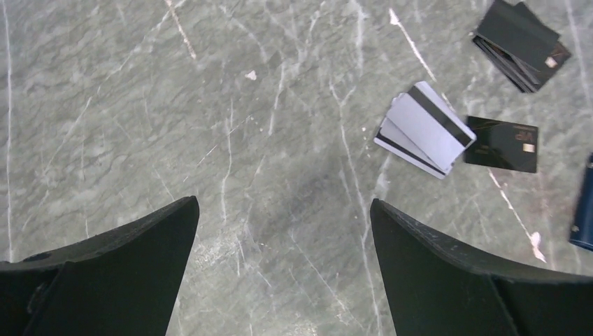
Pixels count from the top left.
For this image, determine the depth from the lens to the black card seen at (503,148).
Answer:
Roughly 33.3 centimetres
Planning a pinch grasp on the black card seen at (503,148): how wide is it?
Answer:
Roughly 7.2 centimetres
